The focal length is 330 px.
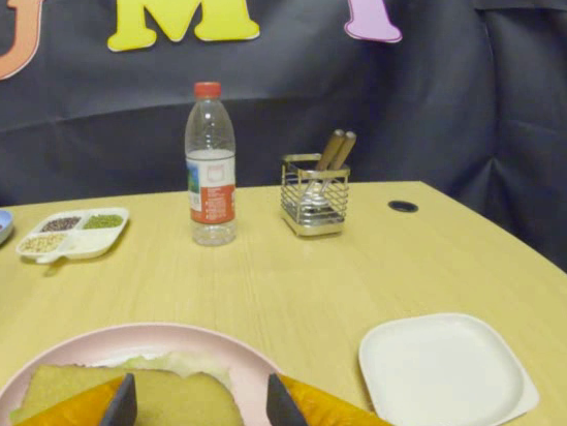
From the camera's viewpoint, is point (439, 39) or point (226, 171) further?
point (439, 39)

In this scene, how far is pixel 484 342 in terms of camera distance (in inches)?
9.52

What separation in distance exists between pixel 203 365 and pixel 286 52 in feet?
2.523

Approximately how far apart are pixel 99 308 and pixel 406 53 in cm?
95.2

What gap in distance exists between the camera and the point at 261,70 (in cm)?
72.6

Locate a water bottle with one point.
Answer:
[211, 165]

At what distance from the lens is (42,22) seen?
523 millimetres

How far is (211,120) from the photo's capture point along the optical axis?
1.248 ft

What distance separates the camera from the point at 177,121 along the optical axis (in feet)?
2.362

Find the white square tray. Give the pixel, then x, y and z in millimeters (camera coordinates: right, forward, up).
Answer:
(443, 372), at (138, 215, -140)

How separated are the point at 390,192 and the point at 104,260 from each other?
0.576 metres

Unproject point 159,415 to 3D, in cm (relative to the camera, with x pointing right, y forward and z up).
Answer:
(-5.8, 13.2, -11.9)

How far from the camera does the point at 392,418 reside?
17.7 centimetres

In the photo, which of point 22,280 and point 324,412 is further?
point 22,280

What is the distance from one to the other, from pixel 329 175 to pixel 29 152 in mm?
706

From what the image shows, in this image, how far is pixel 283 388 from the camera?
12.4 centimetres

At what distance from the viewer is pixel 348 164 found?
869 millimetres

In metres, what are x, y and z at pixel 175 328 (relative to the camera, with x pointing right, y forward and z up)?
(-0.082, 0.235, -0.103)

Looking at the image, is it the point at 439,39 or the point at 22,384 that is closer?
the point at 22,384
